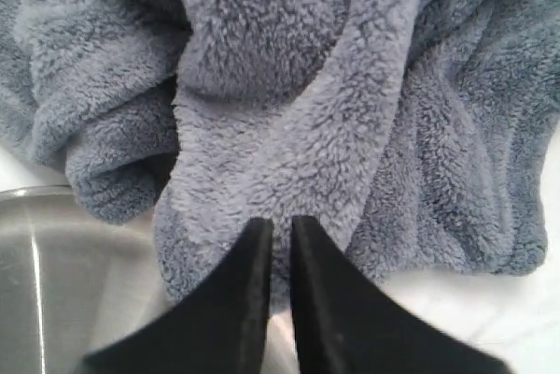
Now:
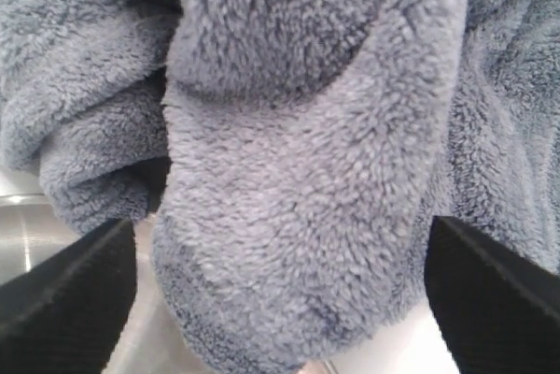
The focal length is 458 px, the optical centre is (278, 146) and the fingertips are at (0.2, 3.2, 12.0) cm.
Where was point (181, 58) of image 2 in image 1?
[190, 67]
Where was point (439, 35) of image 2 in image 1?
[387, 46]
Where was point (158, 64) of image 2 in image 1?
[168, 74]
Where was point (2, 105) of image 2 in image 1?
[28, 108]
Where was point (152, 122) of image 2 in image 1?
[162, 123]
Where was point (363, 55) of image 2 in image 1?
[328, 60]
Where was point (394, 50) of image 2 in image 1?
[350, 56]
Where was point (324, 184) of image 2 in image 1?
[288, 160]
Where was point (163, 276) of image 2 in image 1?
[159, 238]
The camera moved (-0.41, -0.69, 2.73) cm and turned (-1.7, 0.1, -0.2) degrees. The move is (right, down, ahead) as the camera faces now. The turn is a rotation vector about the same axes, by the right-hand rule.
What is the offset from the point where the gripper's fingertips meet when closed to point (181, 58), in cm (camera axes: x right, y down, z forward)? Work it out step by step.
In image 1: (190, 67)
Lens distortion: small
With the camera's turn undone = (190, 67) rotated by (1.7, -0.1, 0.2) degrees = (189, 53)
Parallax in x = 189 − 181 = 8 px, too small to triangulate
Depth ≈ 12.8 cm
Right of the camera = (x − centre x) × depth ÷ focal length = (181 − 278) × 12.8 ÷ 458 = -2.7 cm
Down from the camera = (y − centre y) × depth ÷ focal length = (58 − 146) × 12.8 ÷ 458 = -2.5 cm
Offset = (right, down, depth) − fingertips = (-2.7, -2.5, 12.8) − (0.2, 3.2, 12.0) = (-2.9, -5.7, 0.8) cm
Would the fingertips close on that exact spot? no
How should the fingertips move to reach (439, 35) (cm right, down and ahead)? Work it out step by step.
In image 1: (387, 46)
Lens distortion: small
With the camera's turn undone = (387, 46) rotated by (1.7, -0.1, 0.2) degrees = (387, 32)
Parallax in x = 387 − 439 = -52 px
Pixels from centre = 387 − 278 = 109 px
Depth = (focal length × move right − pixels from centre × move ahead) ÷ parallax = (458 × (-0.41) − 109 × 2.73) ÷ (-52) = (-187.78 − 297.57) ÷ (-52) = -485.35 ÷ (-52) = 9.3 cm
Right of the camera = (x − centre x) × depth ÷ focal length = (439 − 278) × 9.3 ÷ 458 = 3.3 cm
Down from the camera = (y − centre y) × depth ÷ focal length = (35 − 146) × 9.3 ÷ 458 = -2.3 cm
Offset = (right, down, depth) − fingertips = (3.3, -2.3, 9.3) − (0.2, 3.2, 12.0) = (3.1, -5.5, -2.7) cm
Would the fingertips close on that exact spot? no
